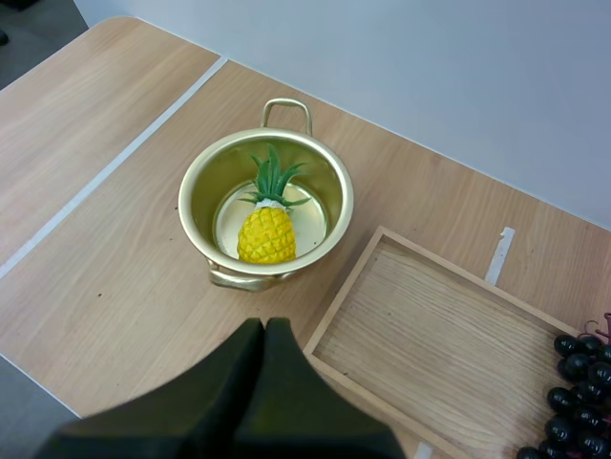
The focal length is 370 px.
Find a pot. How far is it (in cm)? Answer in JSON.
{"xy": [344, 205], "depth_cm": 34.9}
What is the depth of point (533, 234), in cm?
41.9
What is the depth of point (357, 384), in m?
0.32
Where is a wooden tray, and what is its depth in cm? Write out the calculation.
Pixel: (449, 335)
Endpoints: (406, 426), (483, 281)
Size in the image = √((483 − 406)² + (426 − 281)²) = 164 px
Real size ≈ 15.7 cm
Distance = focal length × real size ÷ size in the image = 370 × 15.7 ÷ 164 = 35.4 cm
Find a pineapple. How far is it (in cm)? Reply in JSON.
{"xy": [265, 234], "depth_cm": 34.5}
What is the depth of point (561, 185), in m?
0.41
